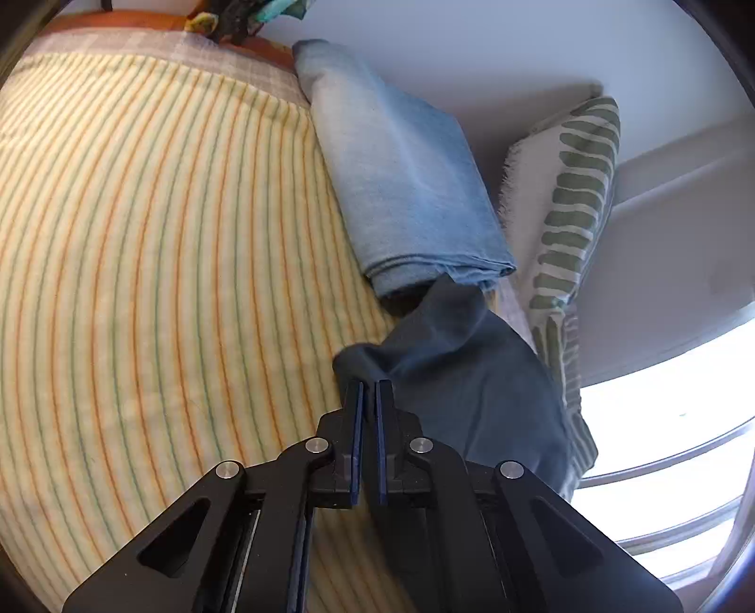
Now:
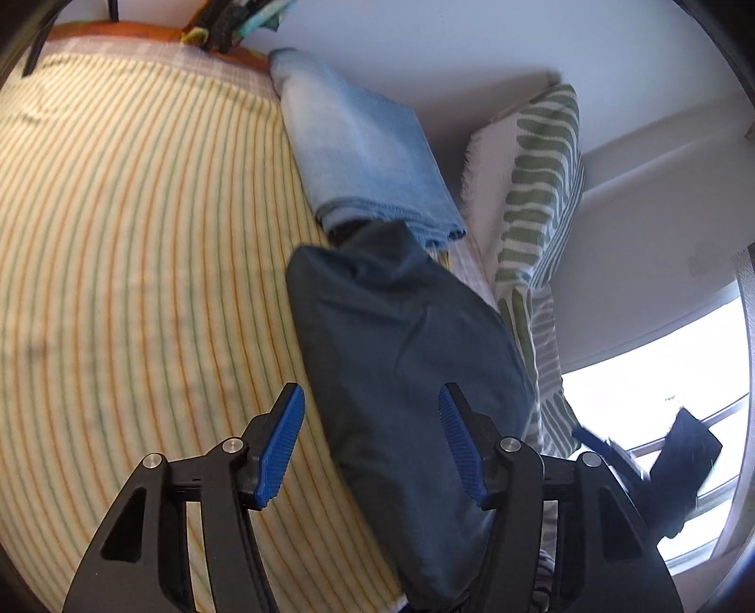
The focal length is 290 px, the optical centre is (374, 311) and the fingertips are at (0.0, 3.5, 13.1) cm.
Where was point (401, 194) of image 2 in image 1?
[457, 231]
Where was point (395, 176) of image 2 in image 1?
[449, 207]
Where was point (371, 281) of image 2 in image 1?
[435, 361]
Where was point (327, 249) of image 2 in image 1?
[382, 329]
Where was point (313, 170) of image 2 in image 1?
[360, 209]
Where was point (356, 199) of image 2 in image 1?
[418, 254]
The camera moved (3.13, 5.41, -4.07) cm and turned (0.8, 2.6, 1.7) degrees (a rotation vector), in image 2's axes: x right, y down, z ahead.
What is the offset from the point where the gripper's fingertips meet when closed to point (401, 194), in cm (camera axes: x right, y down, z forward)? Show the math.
In image 1: (457, 231)
Lens distortion: too large to triangulate
Depth by eye ≈ 27.8 cm
Right of the camera ≈ 2.8 cm
Down from the camera ≈ -12.0 cm
Offset = (right, down, depth) - fingertips = (2.8, -12.0, 27.8) - (0.0, 3.5, 13.1) = (2.8, -15.5, 14.7) cm
Between the fingers? no
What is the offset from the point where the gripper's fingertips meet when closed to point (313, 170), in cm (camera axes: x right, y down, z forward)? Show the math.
In image 1: (360, 209)
Lens distortion: too large to triangulate
Depth by eye ≈ 20.7 cm
Right of the camera ≈ -4.8 cm
Down from the camera ≈ -11.2 cm
Offset = (right, down, depth) - fingertips = (-4.8, -11.2, 20.7) - (0.0, 3.5, 13.1) = (-4.8, -14.7, 7.6) cm
Between the fingers? no
